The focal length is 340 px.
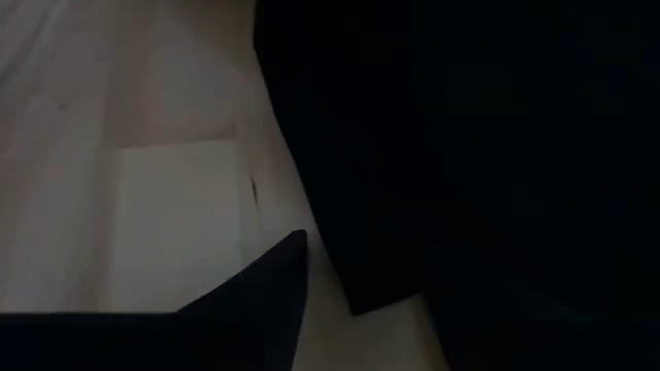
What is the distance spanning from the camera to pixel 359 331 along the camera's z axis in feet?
0.341

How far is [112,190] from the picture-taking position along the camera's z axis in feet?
0.367

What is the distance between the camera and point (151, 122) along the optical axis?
0.393 feet

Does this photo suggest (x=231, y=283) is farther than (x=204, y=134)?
No

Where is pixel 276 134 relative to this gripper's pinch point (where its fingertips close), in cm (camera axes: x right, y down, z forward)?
(-3.0, -3.8, 1.2)

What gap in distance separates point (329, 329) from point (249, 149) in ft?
0.217

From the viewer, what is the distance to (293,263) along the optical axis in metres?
0.089

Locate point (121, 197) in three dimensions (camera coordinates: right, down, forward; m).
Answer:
(-0.070, 0.003, 0.111)

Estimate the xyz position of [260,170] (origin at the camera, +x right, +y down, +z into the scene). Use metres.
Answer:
(-0.024, -0.006, 0.117)

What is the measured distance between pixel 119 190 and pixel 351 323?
89 millimetres

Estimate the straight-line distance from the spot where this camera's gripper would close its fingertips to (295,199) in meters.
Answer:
0.027

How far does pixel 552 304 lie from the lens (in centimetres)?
6.1

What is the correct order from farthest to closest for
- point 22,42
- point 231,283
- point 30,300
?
point 22,42, point 30,300, point 231,283

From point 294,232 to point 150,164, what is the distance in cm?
5.7

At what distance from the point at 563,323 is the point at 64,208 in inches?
5.42

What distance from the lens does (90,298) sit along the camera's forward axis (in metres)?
0.102

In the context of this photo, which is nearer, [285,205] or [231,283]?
[231,283]

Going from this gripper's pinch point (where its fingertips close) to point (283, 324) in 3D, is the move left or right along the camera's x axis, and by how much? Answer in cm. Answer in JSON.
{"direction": "left", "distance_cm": 2.2}

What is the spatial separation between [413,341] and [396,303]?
0.041 ft

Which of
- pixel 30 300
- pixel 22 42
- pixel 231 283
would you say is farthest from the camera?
pixel 22 42

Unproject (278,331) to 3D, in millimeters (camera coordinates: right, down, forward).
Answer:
(-12, 34, 78)

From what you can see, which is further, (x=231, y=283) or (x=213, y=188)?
(x=213, y=188)

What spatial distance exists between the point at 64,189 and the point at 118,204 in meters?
0.019

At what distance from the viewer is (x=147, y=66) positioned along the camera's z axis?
12.6 cm

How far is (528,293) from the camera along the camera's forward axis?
0.214ft

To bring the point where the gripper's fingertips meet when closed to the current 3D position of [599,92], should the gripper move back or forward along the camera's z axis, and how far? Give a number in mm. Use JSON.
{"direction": "forward", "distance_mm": 27}

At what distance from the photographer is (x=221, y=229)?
0.111 metres
